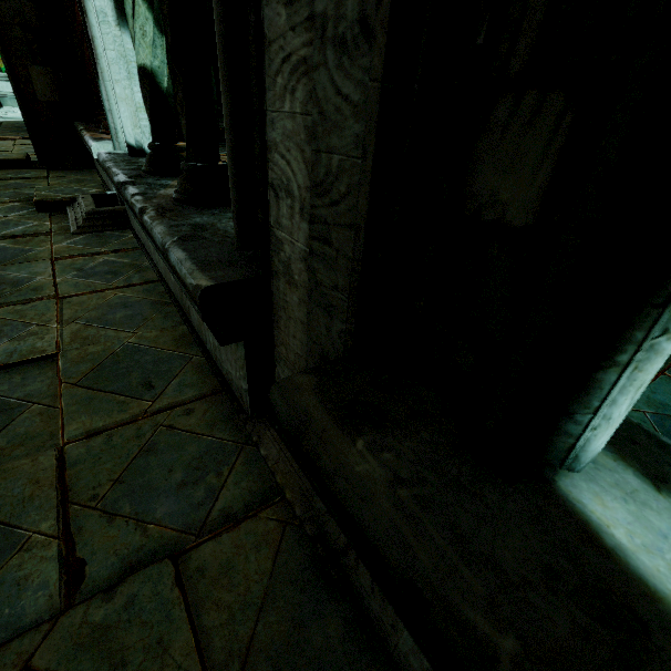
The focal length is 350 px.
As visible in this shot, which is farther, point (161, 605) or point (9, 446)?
point (9, 446)

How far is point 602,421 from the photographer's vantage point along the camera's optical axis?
1.97 ft

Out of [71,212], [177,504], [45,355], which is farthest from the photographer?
[71,212]

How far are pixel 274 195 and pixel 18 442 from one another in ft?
5.31

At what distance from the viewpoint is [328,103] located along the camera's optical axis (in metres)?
0.78

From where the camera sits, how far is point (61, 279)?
9.41 feet

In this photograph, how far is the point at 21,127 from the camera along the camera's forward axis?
1133 centimetres

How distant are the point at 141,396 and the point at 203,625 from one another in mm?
1134

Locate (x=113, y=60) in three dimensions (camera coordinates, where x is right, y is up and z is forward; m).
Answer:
(-1.90, 2.35, 3.04)

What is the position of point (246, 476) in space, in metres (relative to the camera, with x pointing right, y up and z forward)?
(-0.38, -0.60, 1.50)

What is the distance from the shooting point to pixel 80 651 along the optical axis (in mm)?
945

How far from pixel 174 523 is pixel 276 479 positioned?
397mm

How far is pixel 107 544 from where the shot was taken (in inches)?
48.8

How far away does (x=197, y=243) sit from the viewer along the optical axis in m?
1.57

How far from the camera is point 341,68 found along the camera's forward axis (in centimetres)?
72

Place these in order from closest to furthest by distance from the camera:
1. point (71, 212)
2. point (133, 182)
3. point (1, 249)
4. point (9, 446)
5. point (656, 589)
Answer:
point (656, 589)
point (9, 446)
point (133, 182)
point (1, 249)
point (71, 212)

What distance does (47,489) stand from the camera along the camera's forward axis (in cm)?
136

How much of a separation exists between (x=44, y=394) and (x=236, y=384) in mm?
1042

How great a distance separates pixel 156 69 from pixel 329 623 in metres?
3.31

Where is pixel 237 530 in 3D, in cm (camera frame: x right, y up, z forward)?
(-35, -70, 126)

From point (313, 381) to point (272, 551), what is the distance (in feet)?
2.48

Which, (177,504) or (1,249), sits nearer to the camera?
(177,504)

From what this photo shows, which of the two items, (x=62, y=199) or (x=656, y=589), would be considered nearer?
(x=656, y=589)
